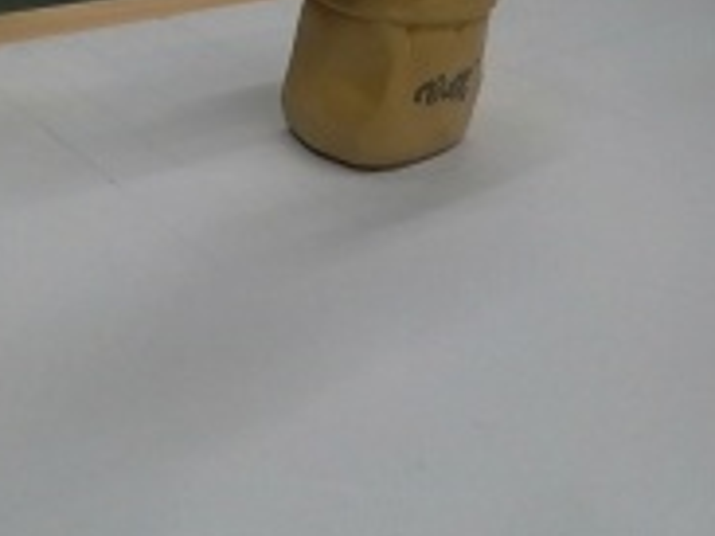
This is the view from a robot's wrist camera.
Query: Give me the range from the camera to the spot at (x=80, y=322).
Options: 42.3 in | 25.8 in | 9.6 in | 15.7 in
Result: 9.6 in
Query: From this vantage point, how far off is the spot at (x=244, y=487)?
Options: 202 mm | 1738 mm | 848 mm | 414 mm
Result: 202 mm
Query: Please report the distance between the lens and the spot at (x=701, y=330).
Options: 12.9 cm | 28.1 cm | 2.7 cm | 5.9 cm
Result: 28.1 cm
